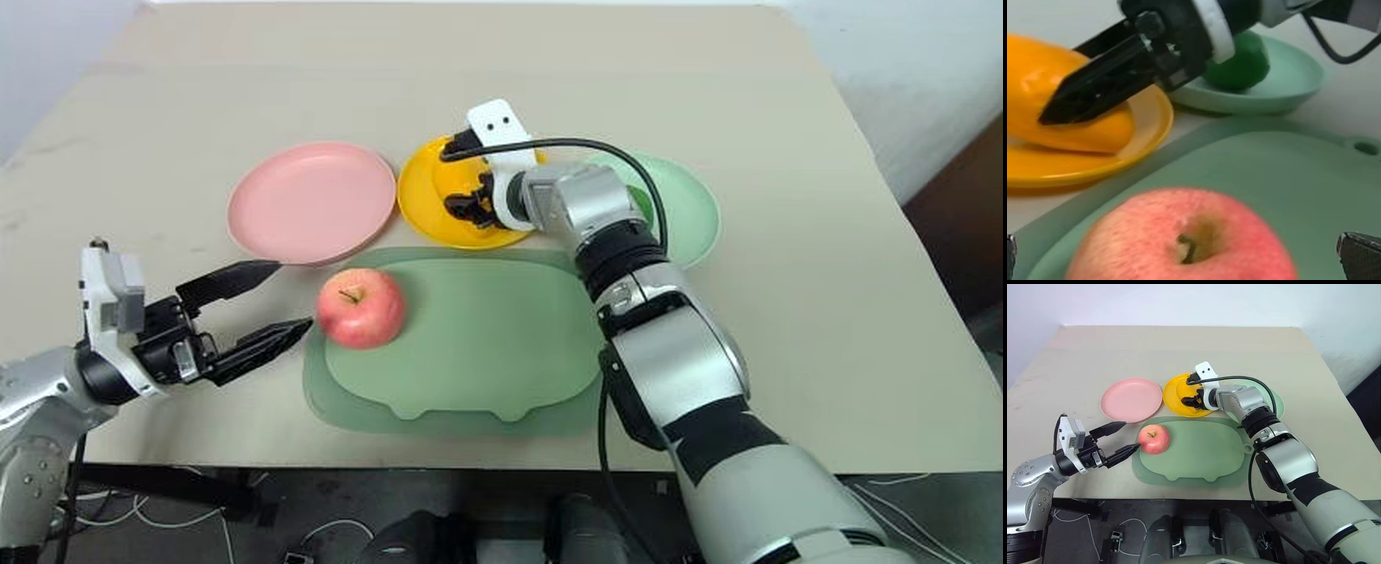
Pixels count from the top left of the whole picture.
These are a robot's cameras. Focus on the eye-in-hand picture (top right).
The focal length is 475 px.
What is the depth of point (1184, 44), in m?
0.266
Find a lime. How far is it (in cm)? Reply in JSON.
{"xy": [1241, 64], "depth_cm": 36.7}
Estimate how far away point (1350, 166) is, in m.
0.316
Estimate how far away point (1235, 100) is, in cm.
34.4
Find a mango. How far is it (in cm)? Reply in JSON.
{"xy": [1021, 87], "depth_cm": 26.7}
